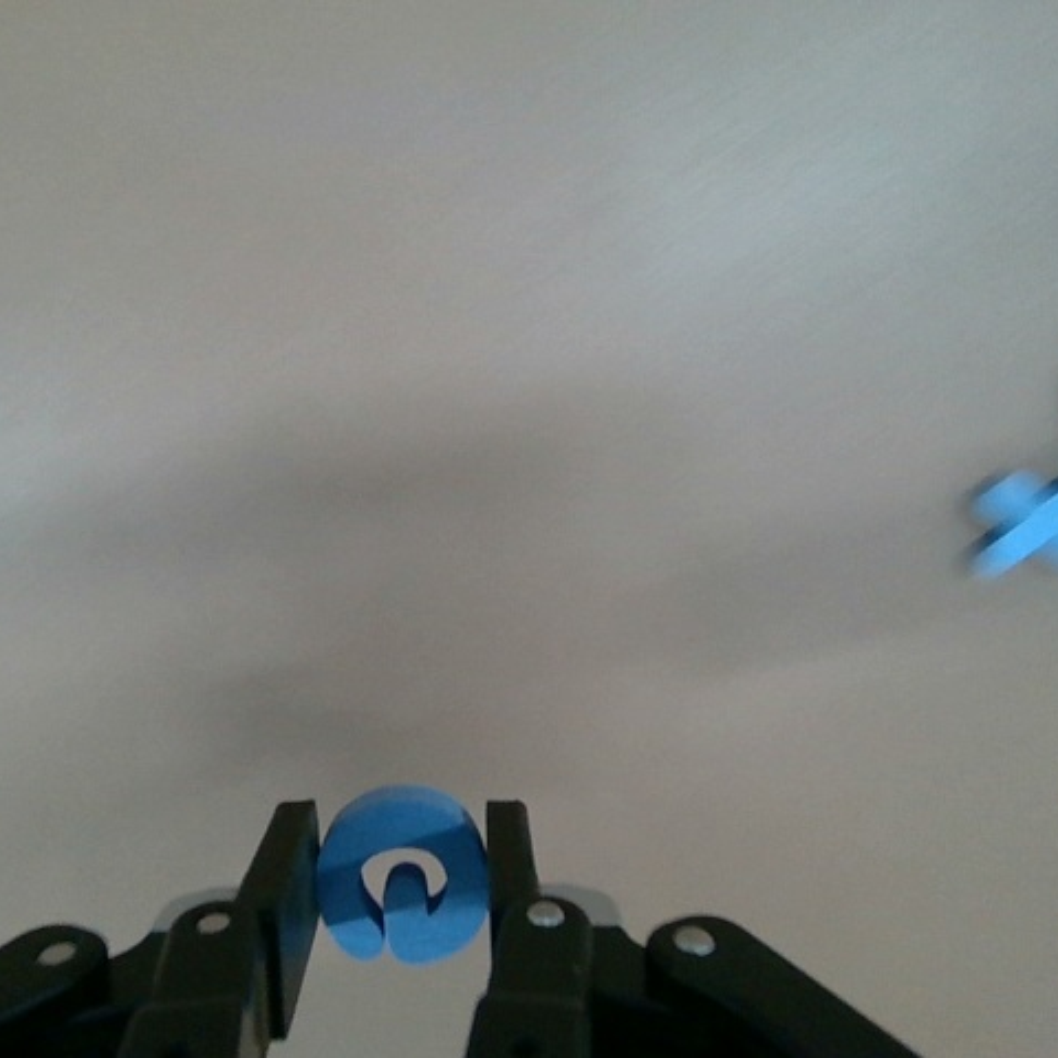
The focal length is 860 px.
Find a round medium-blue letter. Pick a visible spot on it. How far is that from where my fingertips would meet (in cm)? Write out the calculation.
Where the fingertips would meet: pixel (400, 843), depth ≈ 16.4 cm
Round medium-blue letter: pixel (397, 880), depth ≈ 15.3 cm
Forward = object depth - fingertip depth = 15.3 - 16.4 = -1.1 cm
Right of the fingertips ≈ 0.0 cm
Down from the fingertips ≈ 0.3 cm
Straight-line distance = sqrt(forward^2 + right^2 + down^2) = sqrt((-1.1)^2 + 0.0^2 + 0.3^2) = 1.1 cm
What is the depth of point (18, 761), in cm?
28.2
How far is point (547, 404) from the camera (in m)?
0.241
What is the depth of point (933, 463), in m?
0.235
